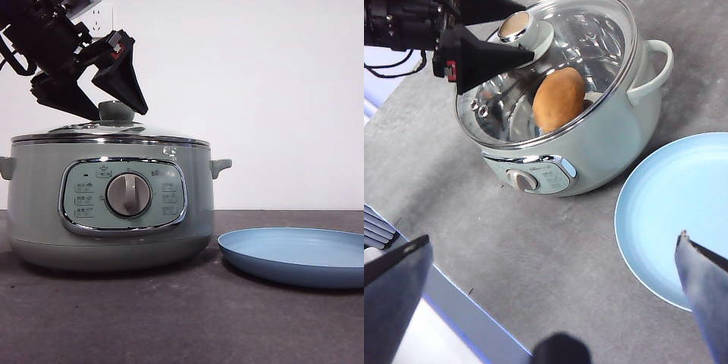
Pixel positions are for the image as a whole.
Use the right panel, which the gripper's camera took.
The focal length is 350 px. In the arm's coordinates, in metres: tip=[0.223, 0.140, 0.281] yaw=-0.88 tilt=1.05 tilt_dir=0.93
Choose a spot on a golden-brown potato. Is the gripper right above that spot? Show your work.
Golden-brown potato: pixel (558, 98)
Going straight down, the gripper lands at: (660, 358)
Error right in the image: about -0.059 m
Error up in the image: about 0.274 m
Image right, in the arm's axes = (cos(yaw), sin(yaw)) = (cos(-0.88), sin(-0.88)) = (0.637, -0.771)
Image up, in the arm's axes = (-sin(yaw), cos(yaw)) = (0.771, 0.637)
Move = error right * image right + error up * image up = -0.059 * (0.637, -0.771) + 0.274 * (0.771, 0.637) = (0.174, 0.220) m
New position = tip + move = (0.223, 0.140) + (0.174, 0.220) = (0.397, 0.360) m
Distance to move = sqrt(0.174^2 + 0.220^2) = 0.280 m
Lined up (within 0.02 m)? 0.280 >= 0.02, so no
